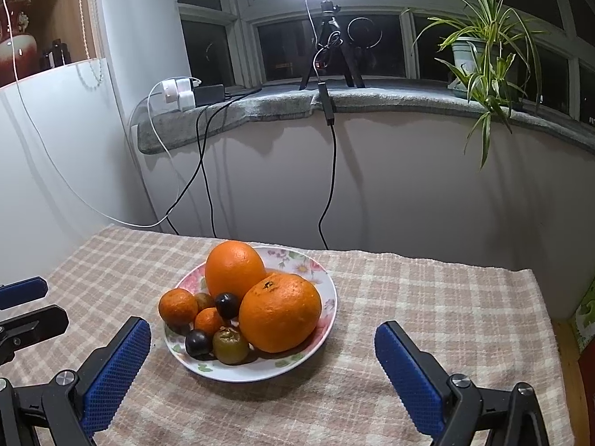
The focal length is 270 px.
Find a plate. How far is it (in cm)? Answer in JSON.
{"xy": [325, 283], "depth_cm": 27.4}
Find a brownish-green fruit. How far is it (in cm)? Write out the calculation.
Pixel: (231, 344)
Endpoints: (217, 331), (242, 362)
Apparent span = √((242 - 217)² + (362 - 331)²) = 40 px
True span ≈ 3.5 cm
Distance from the camera = focal length · true span / apparent span = 270 · 3.5 / 40 = 23.6 cm
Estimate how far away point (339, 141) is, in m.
0.42
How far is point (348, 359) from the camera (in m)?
0.23
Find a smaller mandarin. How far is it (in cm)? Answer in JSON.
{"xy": [209, 320], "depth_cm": 24.7}
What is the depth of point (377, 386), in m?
0.20
